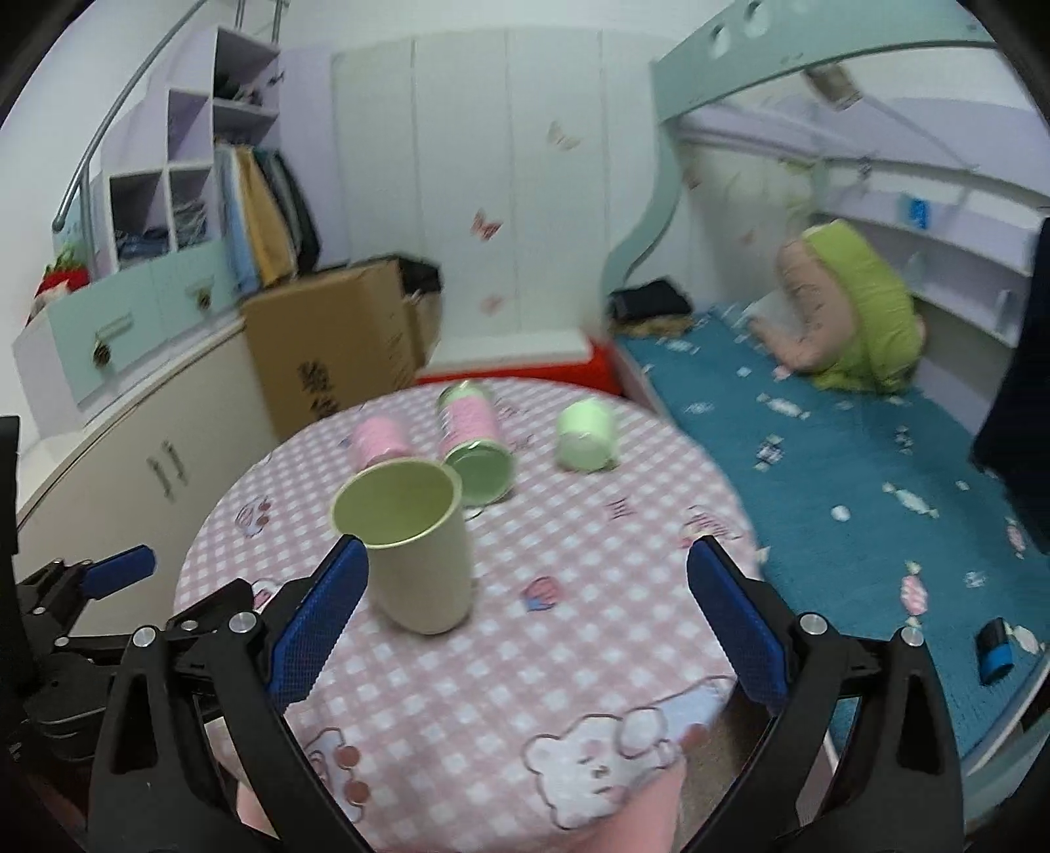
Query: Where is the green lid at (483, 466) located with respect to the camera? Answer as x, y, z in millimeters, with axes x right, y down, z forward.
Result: (-35, 32, 343)
